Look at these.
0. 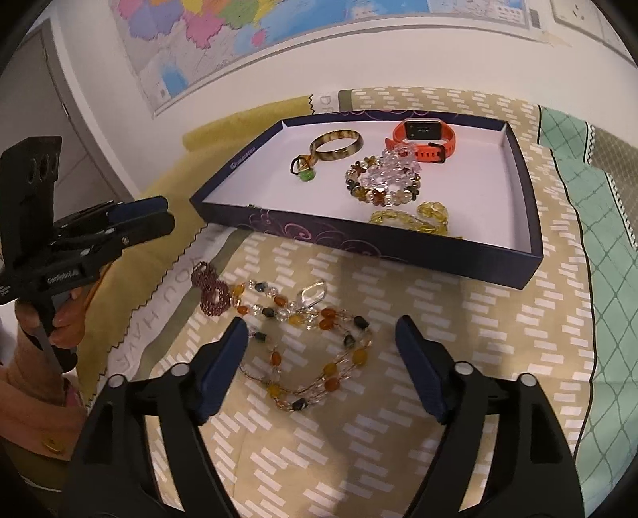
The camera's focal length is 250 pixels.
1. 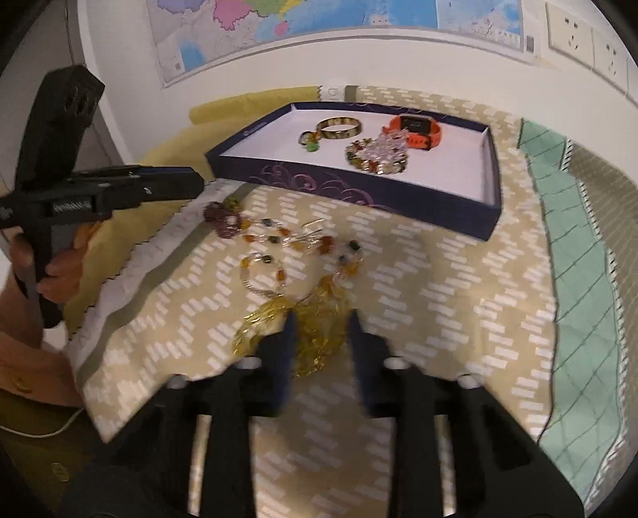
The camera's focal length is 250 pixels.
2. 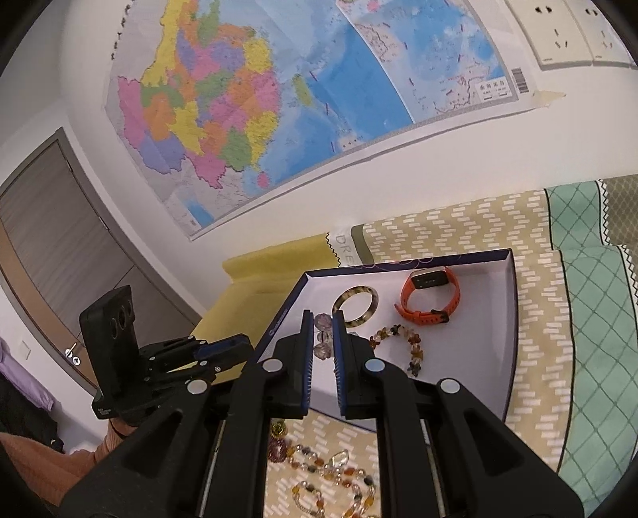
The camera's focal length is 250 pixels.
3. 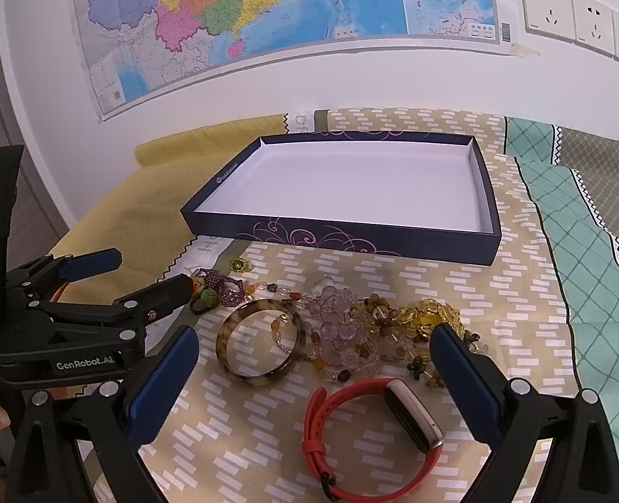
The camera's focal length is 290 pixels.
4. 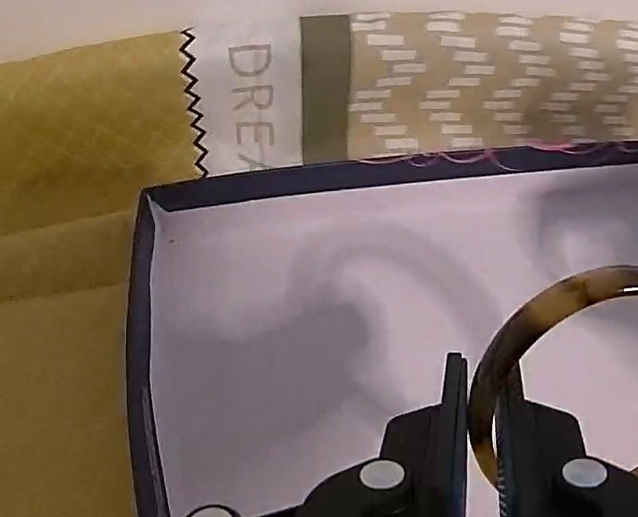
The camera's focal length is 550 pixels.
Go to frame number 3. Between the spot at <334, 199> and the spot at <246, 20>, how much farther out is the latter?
5.7 cm.

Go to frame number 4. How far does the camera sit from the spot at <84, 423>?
17.5 cm.

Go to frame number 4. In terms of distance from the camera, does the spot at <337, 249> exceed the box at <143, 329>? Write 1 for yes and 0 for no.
1

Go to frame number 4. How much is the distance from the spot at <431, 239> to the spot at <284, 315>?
6.2 cm.

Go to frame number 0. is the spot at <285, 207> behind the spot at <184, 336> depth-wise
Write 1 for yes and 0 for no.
1

